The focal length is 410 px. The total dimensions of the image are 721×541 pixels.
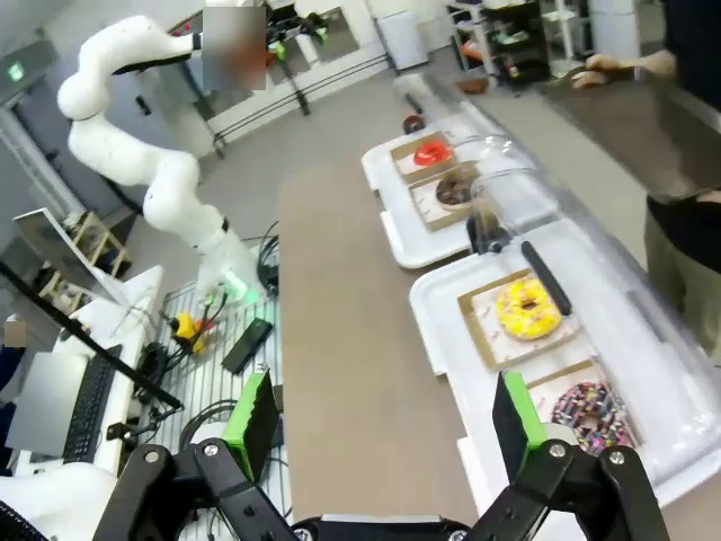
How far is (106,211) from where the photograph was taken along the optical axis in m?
4.044

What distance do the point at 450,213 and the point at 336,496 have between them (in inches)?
19.85

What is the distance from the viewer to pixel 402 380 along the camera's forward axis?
56.8 centimetres

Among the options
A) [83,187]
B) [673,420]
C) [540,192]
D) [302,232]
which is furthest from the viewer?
[83,187]

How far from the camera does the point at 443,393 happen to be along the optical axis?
0.529m

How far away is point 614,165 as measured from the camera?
1835mm

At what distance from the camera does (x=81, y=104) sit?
0.666 meters

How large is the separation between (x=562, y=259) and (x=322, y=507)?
0.421m

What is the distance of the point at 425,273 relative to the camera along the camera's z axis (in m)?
0.687

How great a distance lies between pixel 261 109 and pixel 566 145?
3226mm

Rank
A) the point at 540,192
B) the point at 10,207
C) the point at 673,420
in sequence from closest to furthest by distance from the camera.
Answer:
1. the point at 673,420
2. the point at 540,192
3. the point at 10,207

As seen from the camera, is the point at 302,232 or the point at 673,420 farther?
the point at 302,232

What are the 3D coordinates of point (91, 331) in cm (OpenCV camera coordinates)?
(-91.2, 17.8, 116.9)

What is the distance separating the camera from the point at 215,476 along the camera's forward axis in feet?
0.286

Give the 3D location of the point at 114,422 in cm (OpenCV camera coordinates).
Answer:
(-62.2, 36.0, 85.6)

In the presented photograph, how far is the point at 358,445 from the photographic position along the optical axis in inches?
20.63

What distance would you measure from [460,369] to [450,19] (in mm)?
3394

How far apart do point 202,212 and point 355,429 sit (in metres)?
0.642

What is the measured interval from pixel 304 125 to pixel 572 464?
3.973 meters

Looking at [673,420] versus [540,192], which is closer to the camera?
[673,420]

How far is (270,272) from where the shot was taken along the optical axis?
1.055 metres

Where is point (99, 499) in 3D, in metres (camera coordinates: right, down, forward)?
(-0.294, 0.248, 0.344)

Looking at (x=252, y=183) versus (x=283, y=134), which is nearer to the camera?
(x=252, y=183)
